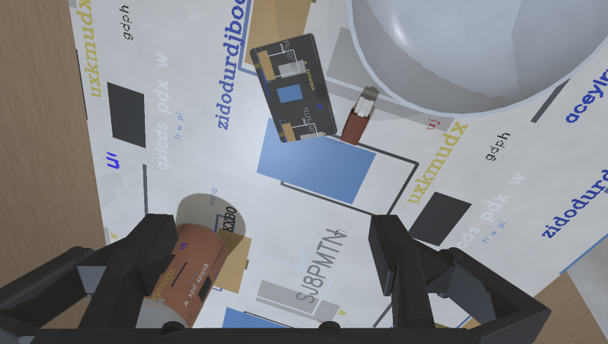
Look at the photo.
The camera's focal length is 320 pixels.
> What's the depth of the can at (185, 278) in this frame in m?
0.329 meters
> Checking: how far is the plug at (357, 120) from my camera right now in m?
0.264 meters
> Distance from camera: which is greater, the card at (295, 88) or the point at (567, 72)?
the card at (295, 88)
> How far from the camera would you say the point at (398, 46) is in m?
0.228 meters
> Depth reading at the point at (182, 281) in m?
0.326 meters
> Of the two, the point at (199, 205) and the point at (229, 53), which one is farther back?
the point at (199, 205)
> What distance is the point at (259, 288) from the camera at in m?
0.439 meters
